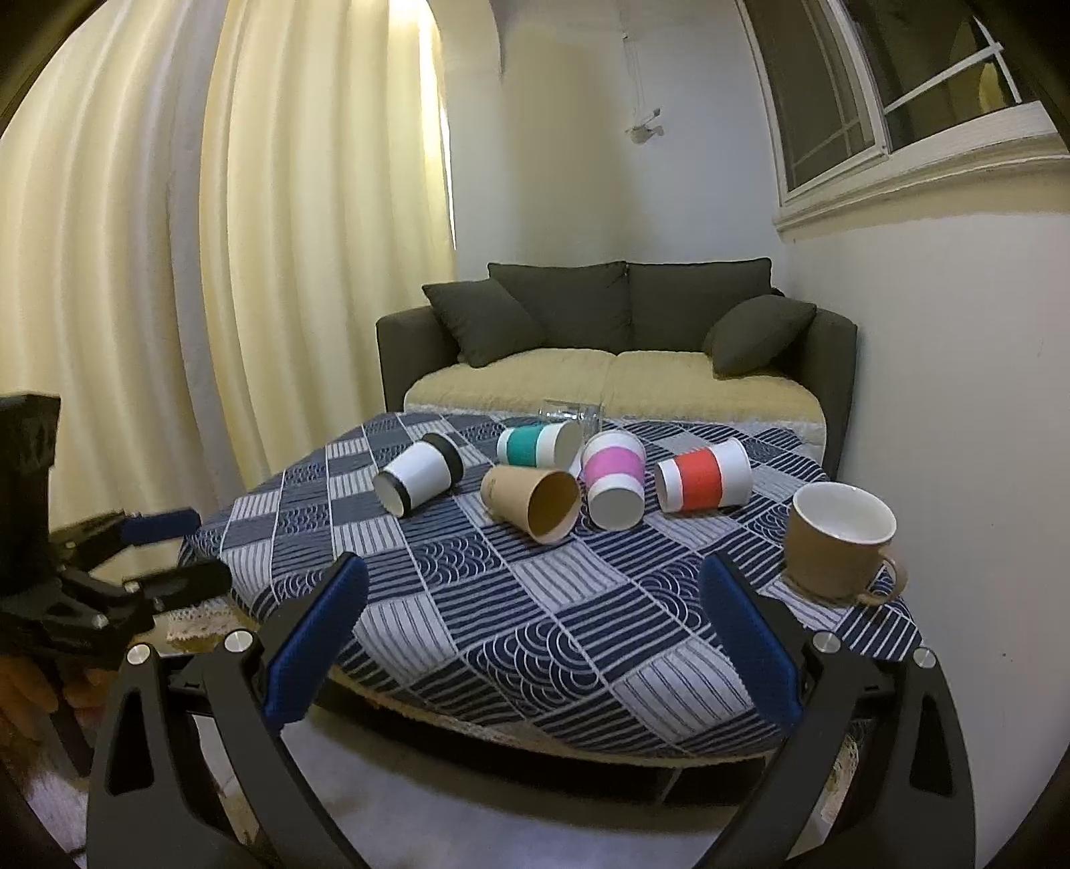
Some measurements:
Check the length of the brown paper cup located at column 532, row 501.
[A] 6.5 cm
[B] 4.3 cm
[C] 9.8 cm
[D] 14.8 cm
C
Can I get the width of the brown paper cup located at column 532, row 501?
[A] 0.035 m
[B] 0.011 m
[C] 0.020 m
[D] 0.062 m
D
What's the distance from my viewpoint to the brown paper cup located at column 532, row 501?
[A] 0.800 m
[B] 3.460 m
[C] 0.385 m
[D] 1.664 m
C
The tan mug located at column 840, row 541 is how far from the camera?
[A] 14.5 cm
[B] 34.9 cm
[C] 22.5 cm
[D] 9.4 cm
C
